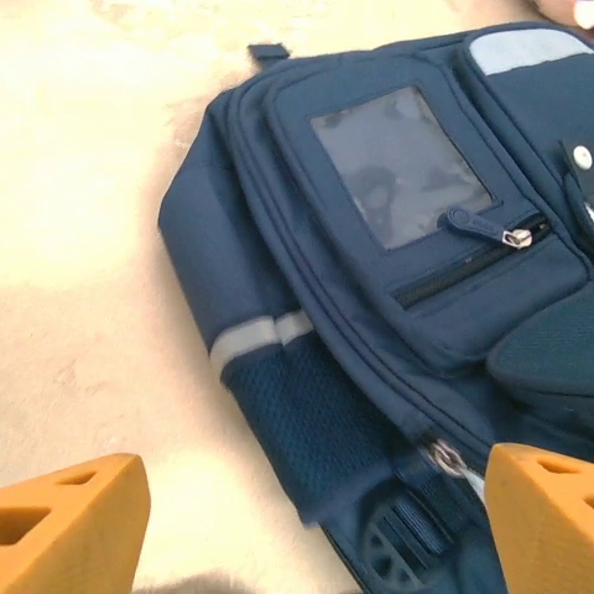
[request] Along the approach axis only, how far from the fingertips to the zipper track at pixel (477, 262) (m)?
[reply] 0.143 metres
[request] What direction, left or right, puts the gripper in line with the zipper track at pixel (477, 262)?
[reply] Right
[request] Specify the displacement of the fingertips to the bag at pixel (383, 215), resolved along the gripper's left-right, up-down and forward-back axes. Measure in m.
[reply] 0.033 metres to the right, then 0.005 metres up, then 0.150 metres forward
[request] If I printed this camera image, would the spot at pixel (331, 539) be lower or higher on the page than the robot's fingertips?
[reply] Lower
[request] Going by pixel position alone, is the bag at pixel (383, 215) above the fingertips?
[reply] Yes
